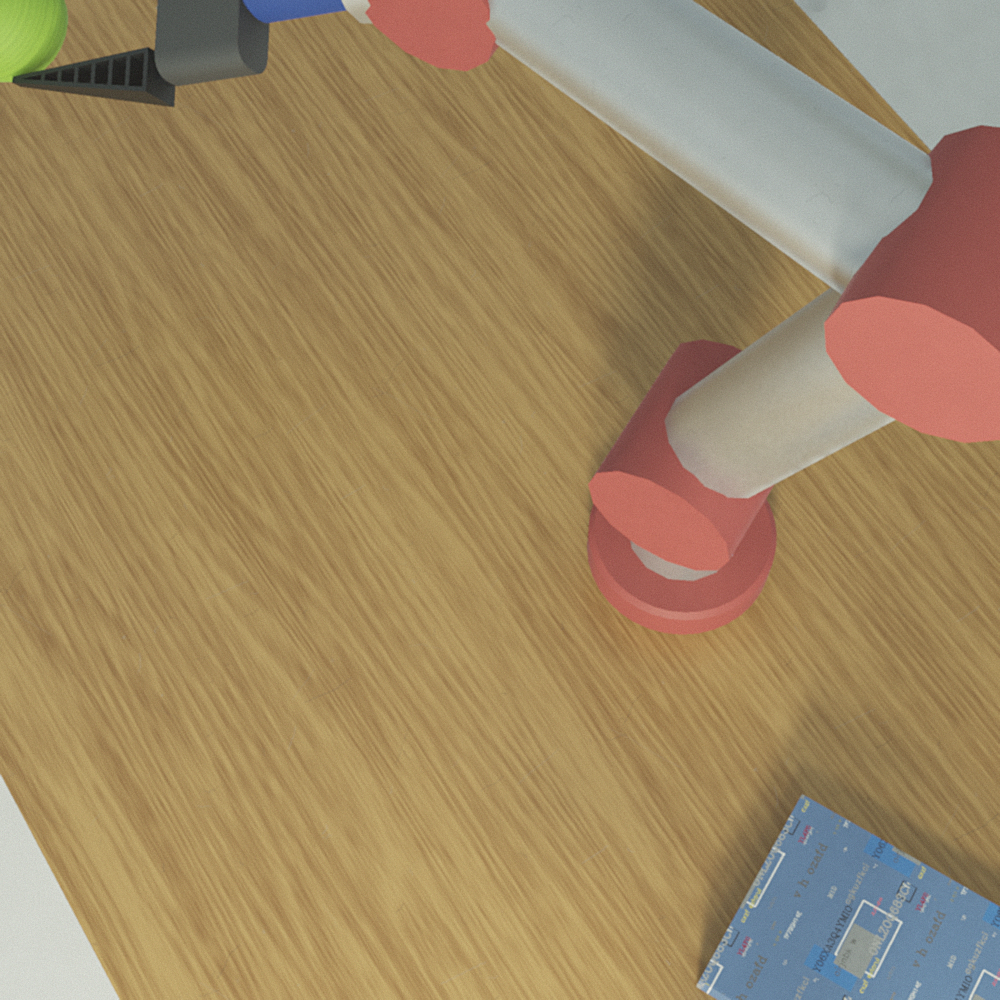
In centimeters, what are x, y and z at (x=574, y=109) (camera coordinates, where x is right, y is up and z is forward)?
(6.0, 31.2, 138.1)

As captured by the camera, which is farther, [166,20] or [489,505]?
[489,505]

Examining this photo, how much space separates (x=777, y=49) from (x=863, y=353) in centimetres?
68.5

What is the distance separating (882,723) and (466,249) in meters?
0.473

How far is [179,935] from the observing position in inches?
43.47

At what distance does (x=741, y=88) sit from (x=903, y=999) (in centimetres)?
57.1

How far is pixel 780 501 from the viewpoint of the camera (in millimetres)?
1232

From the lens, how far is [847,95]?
1385mm

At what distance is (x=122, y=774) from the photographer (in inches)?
45.26

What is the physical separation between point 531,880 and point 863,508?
14.02 inches

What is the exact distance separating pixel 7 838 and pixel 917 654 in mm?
1096

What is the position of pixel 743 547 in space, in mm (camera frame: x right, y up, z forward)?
(166, -32, 1179)

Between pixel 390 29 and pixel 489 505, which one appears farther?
pixel 489 505

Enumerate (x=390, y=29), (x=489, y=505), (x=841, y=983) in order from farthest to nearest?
(x=489, y=505) > (x=841, y=983) > (x=390, y=29)

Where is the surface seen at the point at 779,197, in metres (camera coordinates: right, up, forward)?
(0.132, 0.143, 0.814)

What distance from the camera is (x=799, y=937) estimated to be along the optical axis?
1.078 meters

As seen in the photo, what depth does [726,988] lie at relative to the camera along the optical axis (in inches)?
41.92

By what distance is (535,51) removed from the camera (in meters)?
0.904

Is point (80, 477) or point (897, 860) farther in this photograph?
point (80, 477)

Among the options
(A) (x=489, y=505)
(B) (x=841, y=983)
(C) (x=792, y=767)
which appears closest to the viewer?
(B) (x=841, y=983)

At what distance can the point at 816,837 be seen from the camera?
110.5 cm

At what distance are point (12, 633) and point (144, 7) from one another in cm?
55.3

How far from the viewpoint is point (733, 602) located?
1.163 m
